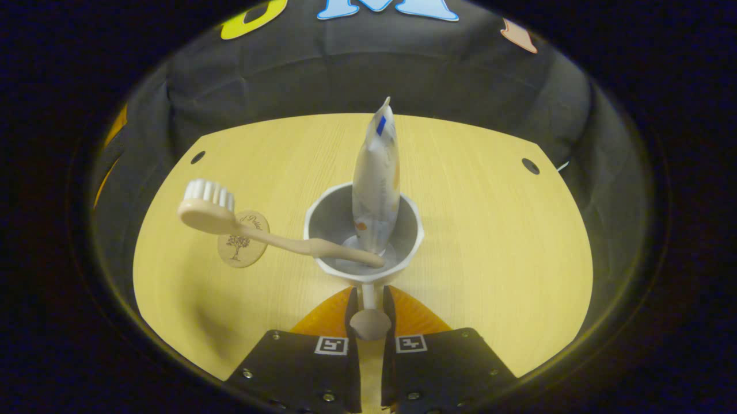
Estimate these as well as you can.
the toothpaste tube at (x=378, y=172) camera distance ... 9.6 centimetres.
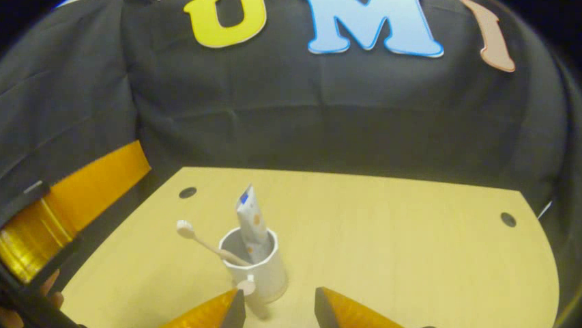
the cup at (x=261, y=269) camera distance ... 22.2 centimetres.
